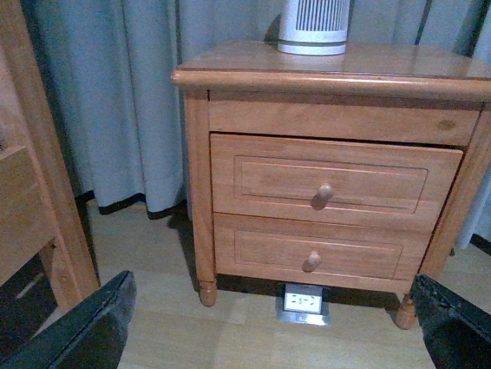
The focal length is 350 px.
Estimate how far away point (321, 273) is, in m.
0.647
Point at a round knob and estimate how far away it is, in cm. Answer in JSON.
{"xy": [324, 193], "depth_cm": 54.2}
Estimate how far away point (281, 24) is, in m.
0.641
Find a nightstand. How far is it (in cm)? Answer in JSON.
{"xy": [338, 167], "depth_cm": 52.3}
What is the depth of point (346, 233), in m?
0.586
